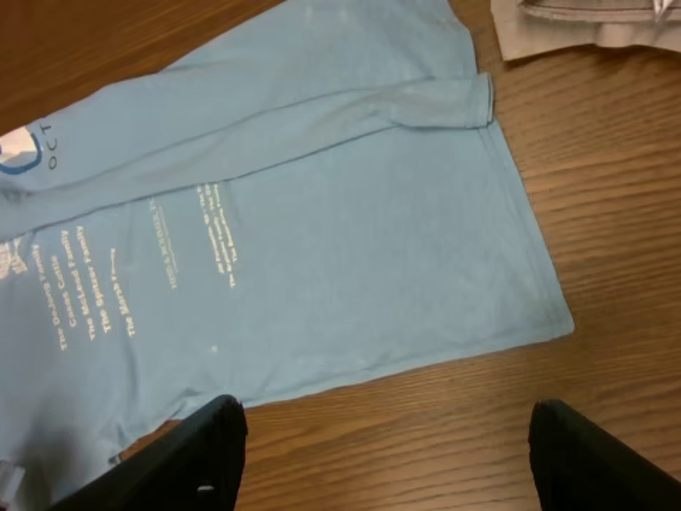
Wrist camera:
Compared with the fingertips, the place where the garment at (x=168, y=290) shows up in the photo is higher.
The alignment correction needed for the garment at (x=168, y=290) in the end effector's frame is 20.6 centimetres to the left and 13.8 centimetres down.
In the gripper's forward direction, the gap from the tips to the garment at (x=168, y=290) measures 30.3 centimetres.
